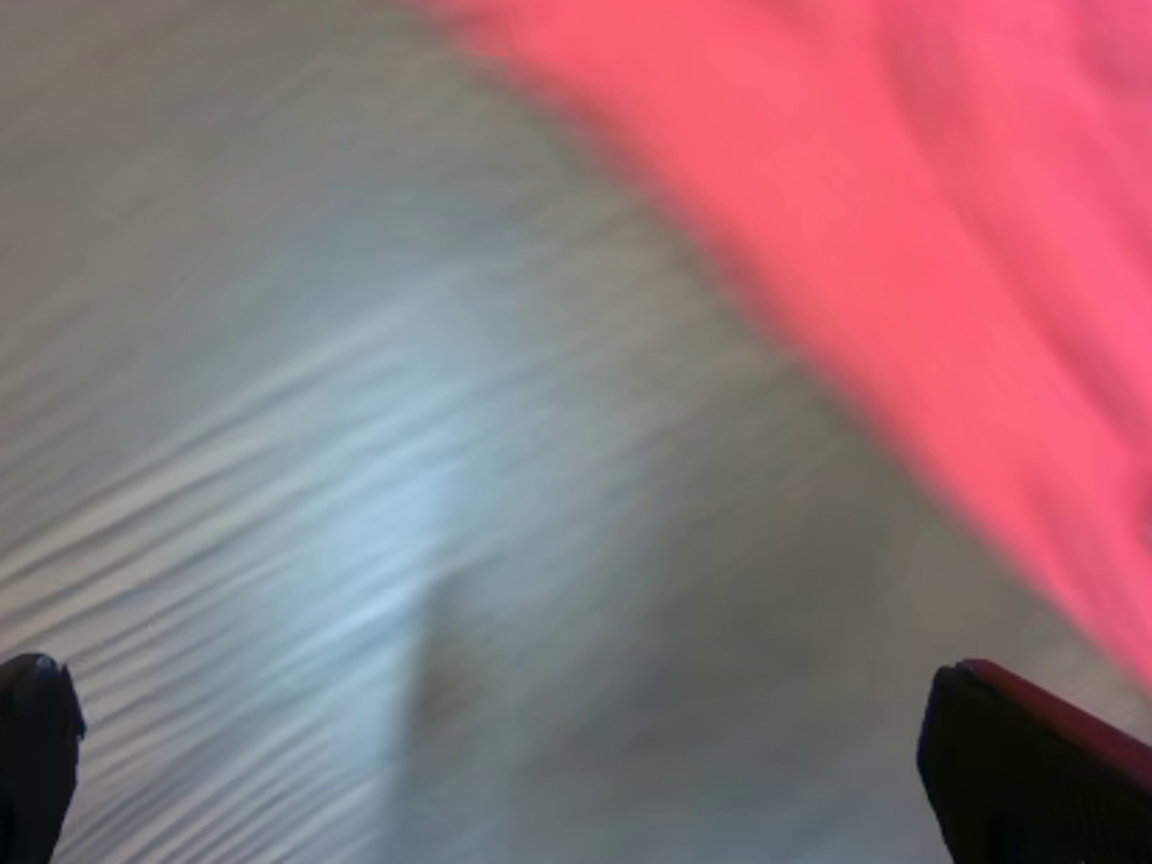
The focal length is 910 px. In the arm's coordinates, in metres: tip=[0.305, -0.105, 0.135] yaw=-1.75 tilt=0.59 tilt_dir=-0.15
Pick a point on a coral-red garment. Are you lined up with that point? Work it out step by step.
Coral-red garment: pixel (945, 79)
Going straight down, the gripper lands at: (513, 598)
Error right in the image ≈ 0.121 m
Error up in the image ≈ 0.142 m
Image right, in the arm's axes = (cos(yaw), sin(yaw)) = (cos(-1.75), sin(-1.75)) = (-0.178, -0.984)
Image up, in the arm's axes = (-sin(yaw), cos(yaw)) = (0.984, -0.178)
Move = error right × image right + error up × image up = 0.121 × (-0.178, -0.984) + 0.142 × (0.984, -0.178) = (0.118, -0.144) m
Goal = tip + move = (0.305, -0.105) + (0.118, -0.144) = (0.423, -0.249) m
Length of the move = √(0.118² + (-0.144)²) = 0.186 m
Lined up (within 0.02 m)? 0.186 ≥ 0.02, so no
